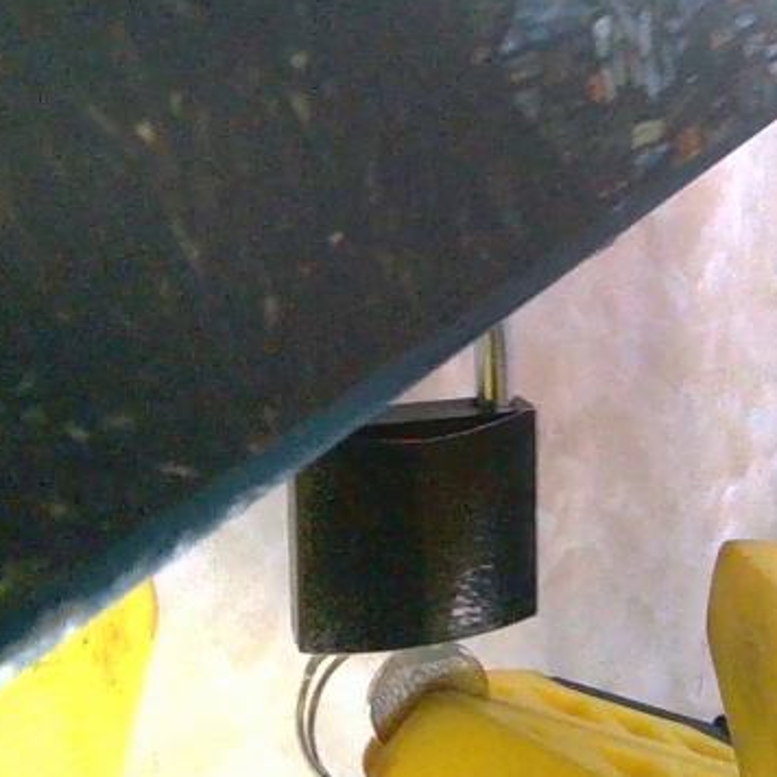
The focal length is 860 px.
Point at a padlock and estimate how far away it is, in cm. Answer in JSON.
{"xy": [413, 524], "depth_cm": 10.1}
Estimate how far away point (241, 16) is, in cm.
6.1
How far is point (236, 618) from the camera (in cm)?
13.6
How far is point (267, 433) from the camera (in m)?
0.064
